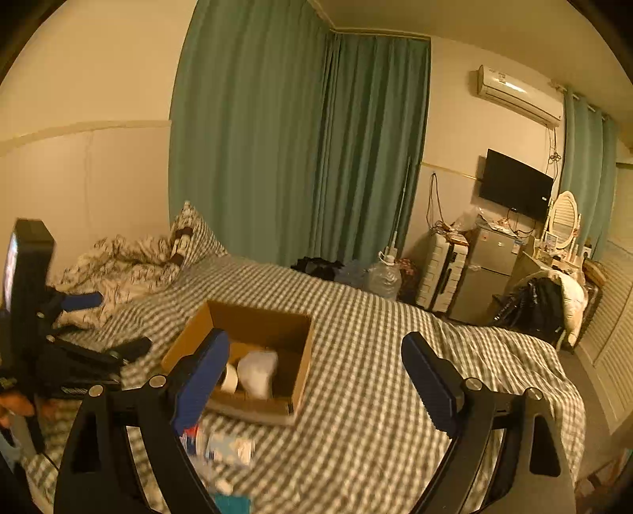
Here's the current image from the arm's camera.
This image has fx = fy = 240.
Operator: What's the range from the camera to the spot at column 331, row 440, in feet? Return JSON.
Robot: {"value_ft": 1.0}
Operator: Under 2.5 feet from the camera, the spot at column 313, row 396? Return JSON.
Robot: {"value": true}
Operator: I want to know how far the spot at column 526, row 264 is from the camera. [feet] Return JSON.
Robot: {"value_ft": 4.7}
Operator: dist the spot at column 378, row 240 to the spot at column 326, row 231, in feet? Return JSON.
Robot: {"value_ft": 1.7}
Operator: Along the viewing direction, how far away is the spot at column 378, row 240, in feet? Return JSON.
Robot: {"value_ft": 7.4}
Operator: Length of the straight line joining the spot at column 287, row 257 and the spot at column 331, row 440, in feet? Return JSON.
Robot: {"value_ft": 6.0}
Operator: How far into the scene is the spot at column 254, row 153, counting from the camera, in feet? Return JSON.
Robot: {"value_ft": 4.1}
